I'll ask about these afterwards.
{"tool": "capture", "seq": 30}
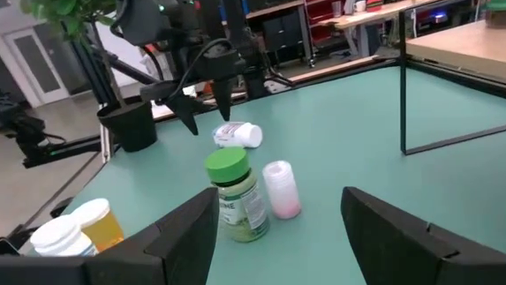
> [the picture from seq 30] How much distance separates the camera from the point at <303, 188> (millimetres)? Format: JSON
{"value_mm": 370}
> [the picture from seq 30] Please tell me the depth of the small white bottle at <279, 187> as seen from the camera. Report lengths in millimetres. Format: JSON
{"value_mm": 307}
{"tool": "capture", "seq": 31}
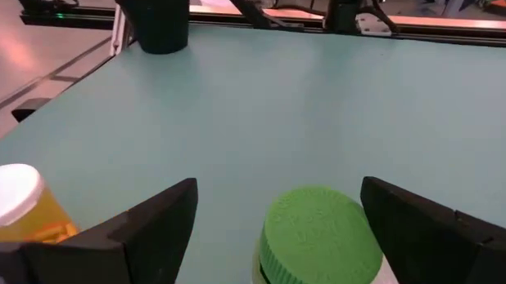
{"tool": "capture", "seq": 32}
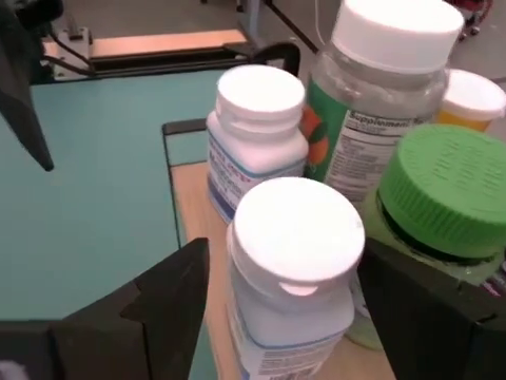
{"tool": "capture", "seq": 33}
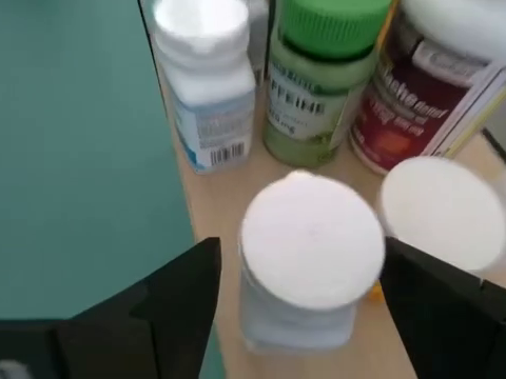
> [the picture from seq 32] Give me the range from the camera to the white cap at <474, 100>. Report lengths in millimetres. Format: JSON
{"value_mm": 192}
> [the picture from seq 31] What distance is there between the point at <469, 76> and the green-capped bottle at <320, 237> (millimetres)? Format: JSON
{"value_mm": 406}
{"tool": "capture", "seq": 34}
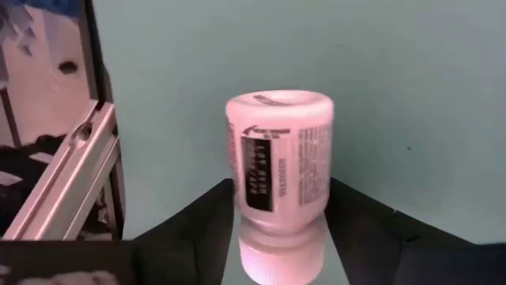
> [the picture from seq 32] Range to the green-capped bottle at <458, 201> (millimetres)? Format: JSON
{"value_mm": 95}
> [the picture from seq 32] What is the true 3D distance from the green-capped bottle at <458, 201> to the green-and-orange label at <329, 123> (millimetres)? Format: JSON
{"value_mm": 75}
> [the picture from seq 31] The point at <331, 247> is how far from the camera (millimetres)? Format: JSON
{"value_mm": 91}
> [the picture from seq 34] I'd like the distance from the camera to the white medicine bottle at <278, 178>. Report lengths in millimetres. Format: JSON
{"value_mm": 80}
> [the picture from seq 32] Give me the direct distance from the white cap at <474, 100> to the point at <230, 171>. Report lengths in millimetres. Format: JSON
{"value_mm": 144}
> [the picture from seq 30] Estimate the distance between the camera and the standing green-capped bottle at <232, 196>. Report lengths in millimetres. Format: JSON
{"value_mm": 284}
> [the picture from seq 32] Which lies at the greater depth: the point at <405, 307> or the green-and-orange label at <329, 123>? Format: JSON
{"value": "green-and-orange label at <329, 123>"}
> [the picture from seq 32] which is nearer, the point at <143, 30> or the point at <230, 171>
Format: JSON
{"value": "point at <230, 171>"}
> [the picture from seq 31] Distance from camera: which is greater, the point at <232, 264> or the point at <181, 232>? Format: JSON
{"value": "point at <232, 264>"}
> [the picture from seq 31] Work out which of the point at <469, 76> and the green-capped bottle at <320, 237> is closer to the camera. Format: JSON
{"value": "green-capped bottle at <320, 237>"}
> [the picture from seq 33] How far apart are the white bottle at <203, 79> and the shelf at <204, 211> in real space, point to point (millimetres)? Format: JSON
{"value_mm": 71}
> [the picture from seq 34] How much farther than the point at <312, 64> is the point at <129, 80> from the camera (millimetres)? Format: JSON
{"value_mm": 30}
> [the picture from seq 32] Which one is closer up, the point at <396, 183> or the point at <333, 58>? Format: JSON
{"value": "point at <396, 183>"}
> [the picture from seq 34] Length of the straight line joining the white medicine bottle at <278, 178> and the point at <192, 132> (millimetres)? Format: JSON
{"value_mm": 55}
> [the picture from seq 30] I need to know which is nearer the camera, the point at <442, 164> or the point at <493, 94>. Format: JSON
{"value": "point at <442, 164>"}
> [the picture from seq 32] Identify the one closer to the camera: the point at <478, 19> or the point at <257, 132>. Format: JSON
{"value": "point at <257, 132>"}
